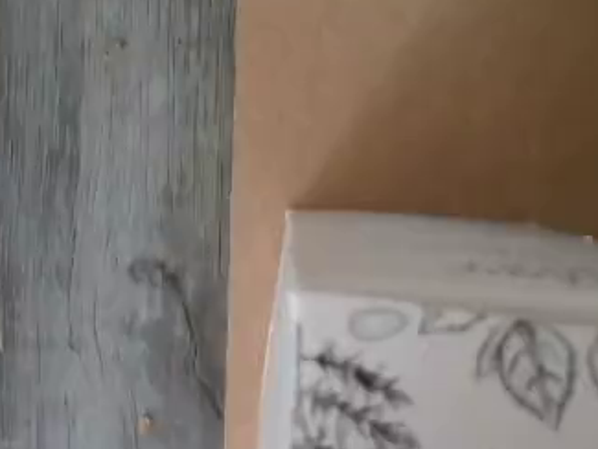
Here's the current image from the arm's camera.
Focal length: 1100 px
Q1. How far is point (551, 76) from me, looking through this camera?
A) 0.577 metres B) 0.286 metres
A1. B)

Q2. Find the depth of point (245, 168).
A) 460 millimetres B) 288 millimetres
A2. B)

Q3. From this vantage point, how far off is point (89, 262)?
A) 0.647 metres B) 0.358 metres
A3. B)

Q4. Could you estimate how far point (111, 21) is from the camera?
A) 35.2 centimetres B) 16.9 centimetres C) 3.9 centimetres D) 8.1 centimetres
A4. A)

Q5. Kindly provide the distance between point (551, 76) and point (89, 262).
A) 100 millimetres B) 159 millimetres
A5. B)

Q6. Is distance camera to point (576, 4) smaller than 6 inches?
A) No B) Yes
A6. A)

